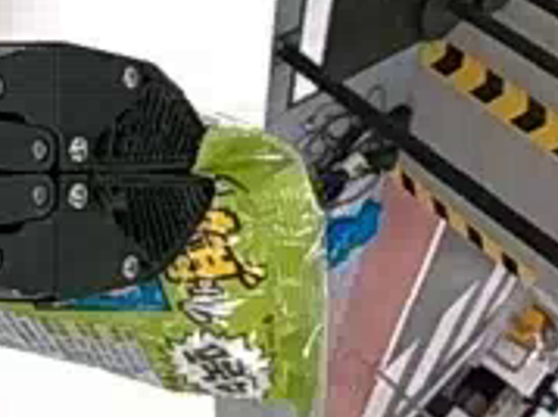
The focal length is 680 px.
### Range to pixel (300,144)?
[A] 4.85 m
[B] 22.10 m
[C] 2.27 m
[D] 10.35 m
[C]

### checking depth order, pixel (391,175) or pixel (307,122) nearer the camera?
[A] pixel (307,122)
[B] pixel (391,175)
[A]

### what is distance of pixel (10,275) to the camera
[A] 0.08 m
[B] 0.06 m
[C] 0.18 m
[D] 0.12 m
[C]

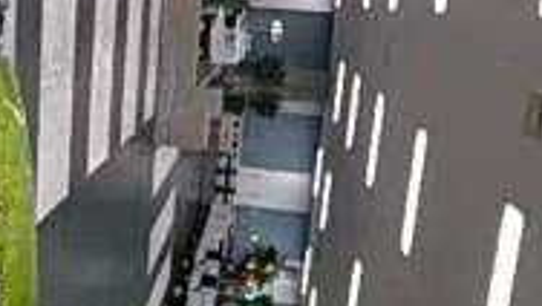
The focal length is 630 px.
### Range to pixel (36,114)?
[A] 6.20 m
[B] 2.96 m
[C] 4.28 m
[B]

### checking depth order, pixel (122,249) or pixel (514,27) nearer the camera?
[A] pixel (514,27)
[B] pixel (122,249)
[A]

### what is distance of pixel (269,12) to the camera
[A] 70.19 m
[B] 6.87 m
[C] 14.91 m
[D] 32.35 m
[C]

